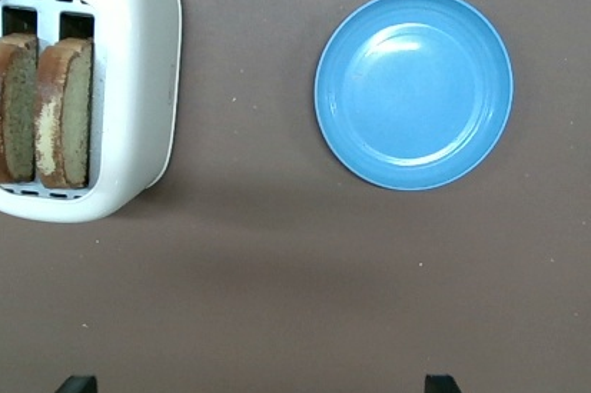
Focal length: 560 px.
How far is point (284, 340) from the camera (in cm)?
62.6
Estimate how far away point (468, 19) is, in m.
0.543
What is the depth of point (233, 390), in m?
0.638
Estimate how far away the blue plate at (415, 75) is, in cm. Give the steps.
Physical size: about 19.7 cm
Edge pixels: (315, 90), (513, 90)
Size in the image = 513 - 315 = 198 px
Depth = focal length * physical size / size in the image = 560 * 19.7 / 198 = 55.7 cm
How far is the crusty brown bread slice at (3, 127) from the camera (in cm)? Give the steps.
Physical size: about 10.0 cm
Edge pixels: (2, 182), (5, 36)
Size in the image = sqrt((5 - 2)^2 + (182 - 36)^2) = 146 px
Depth = focal length * physical size / size in the image = 560 * 10.0 / 146 = 38.4 cm
